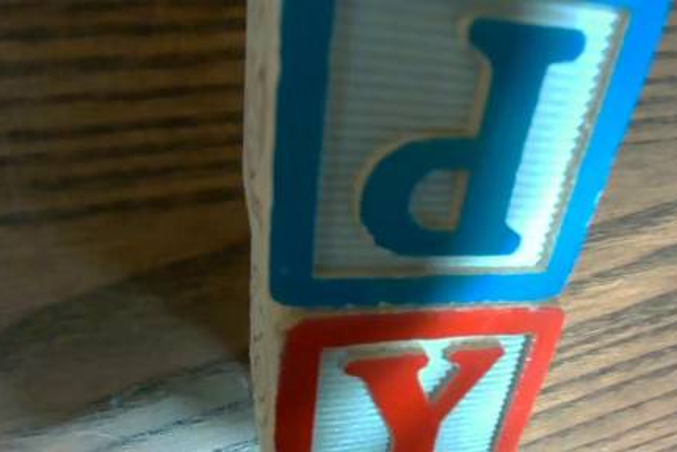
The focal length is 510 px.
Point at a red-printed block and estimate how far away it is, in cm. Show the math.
Pixel: (409, 385)
Endpoints: (275, 422), (530, 406)
Apparent size = sqrt((530 - 275)**2 + (422 - 406)**2) = 256 px
Actual size ~ 2.9 cm
Depth = focal length * actual size / apparent size = 510 * 2.9 / 256 = 5.8 cm
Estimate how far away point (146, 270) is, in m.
0.07
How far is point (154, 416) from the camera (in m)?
0.08
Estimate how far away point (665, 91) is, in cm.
7.7
